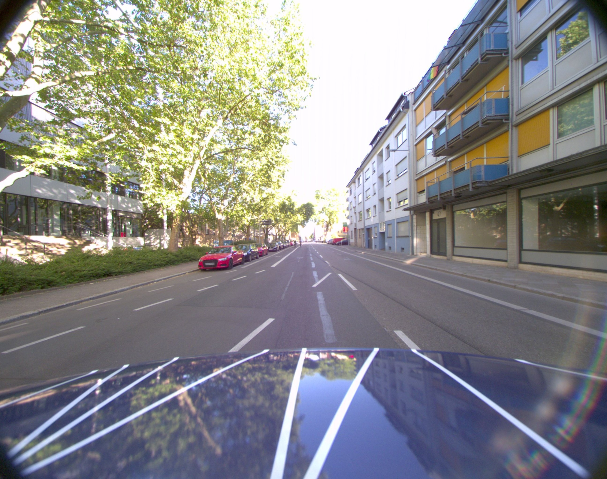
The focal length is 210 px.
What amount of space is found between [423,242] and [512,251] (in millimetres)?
7838

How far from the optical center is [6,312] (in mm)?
5529

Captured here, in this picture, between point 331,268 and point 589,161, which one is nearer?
point 589,161

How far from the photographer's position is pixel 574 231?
12714mm

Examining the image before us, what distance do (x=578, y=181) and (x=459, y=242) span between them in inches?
245

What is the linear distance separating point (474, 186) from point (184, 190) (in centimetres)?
1693

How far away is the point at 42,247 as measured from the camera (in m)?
13.0

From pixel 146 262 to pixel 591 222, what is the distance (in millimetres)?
26046

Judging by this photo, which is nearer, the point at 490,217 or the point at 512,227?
the point at 512,227

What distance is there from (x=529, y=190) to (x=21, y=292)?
18.1m

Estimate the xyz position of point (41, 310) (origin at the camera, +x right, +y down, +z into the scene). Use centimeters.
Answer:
(-710, 184, 574)

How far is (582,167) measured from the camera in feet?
20.7

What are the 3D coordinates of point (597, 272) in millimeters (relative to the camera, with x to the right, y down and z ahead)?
(8904, 919, 6486)

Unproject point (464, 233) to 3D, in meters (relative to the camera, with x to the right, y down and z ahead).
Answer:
(9.58, -0.48, 12.78)

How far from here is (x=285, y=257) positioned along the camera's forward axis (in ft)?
66.6

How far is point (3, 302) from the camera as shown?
6.04 meters

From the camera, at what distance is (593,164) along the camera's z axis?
6.08 meters

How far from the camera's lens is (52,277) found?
7.70m

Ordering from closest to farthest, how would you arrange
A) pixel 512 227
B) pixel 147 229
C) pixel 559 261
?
pixel 559 261
pixel 512 227
pixel 147 229

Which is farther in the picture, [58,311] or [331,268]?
[331,268]

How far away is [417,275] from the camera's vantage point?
32.2 ft

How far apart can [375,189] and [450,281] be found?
21.0m

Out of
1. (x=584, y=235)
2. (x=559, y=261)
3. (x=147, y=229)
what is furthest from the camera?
(x=147, y=229)
